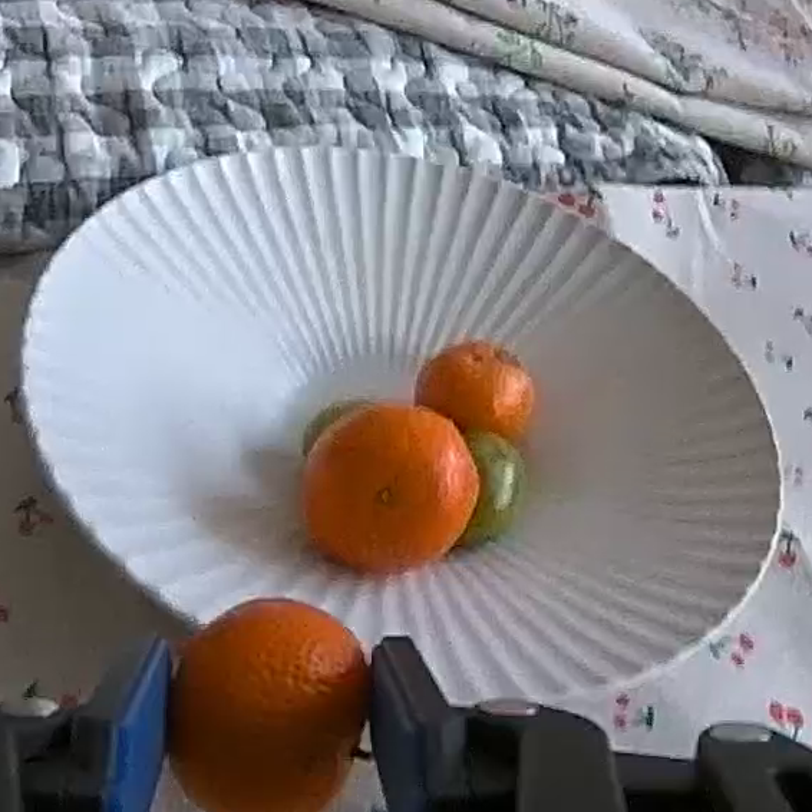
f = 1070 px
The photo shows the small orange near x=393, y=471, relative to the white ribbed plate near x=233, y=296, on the right.
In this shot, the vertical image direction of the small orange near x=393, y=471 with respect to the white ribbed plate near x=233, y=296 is down.
